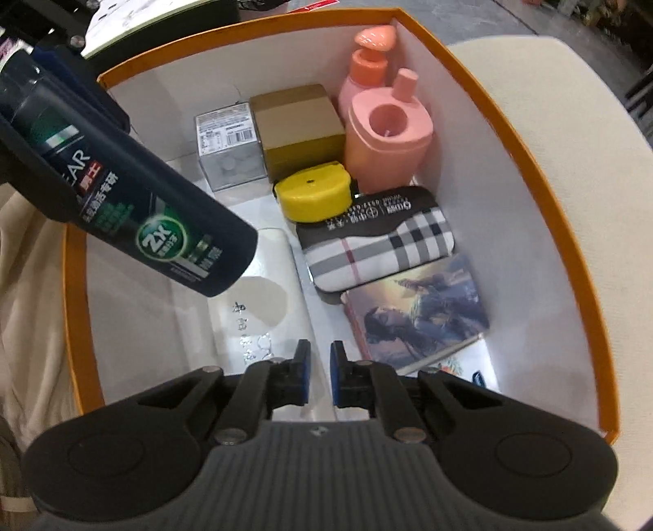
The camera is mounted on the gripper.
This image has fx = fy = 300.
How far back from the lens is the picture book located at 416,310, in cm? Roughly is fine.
Around 18 cm.
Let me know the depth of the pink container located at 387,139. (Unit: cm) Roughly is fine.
It's about 16 cm away.
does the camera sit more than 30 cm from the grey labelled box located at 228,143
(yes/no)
No
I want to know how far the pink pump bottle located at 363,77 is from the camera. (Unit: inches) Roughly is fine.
Roughly 7 in from the viewpoint.
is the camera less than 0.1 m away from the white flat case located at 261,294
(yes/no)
No
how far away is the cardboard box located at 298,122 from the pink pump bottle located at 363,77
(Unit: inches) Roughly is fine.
approx 2 in
